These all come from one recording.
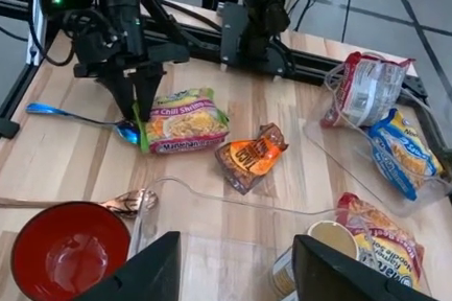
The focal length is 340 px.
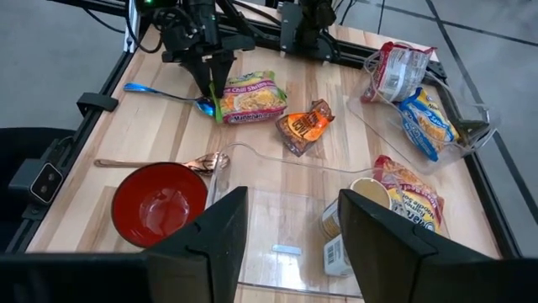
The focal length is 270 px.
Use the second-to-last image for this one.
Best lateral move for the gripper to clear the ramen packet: left.
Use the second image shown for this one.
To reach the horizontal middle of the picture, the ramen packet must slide left.
